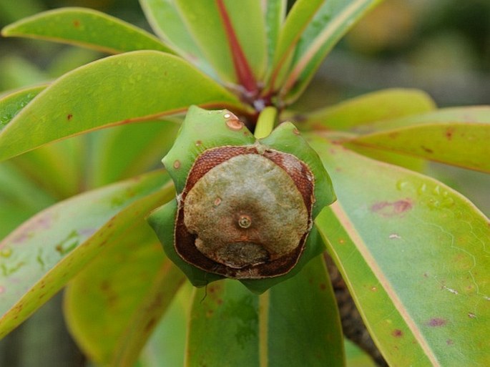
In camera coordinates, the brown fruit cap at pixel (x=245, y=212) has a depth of 19.8cm.
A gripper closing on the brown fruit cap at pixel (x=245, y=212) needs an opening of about 2.7cm.
